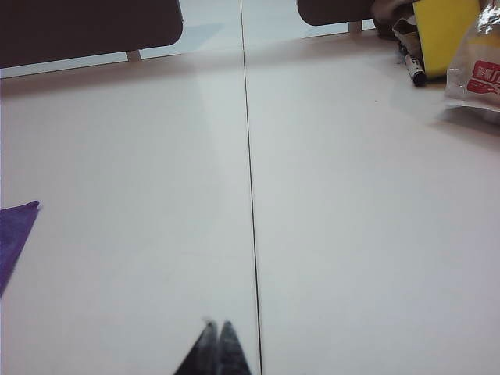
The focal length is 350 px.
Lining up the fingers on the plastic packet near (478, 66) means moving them 213 millimeters right and 3 millimeters up.
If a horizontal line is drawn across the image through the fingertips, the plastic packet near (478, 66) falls above it.
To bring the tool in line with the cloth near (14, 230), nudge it left.
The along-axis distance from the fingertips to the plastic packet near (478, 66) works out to 286 millimeters.
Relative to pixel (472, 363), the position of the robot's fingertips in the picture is higher.
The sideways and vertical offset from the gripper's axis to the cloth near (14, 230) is 203 millimeters left and 113 millimeters down.
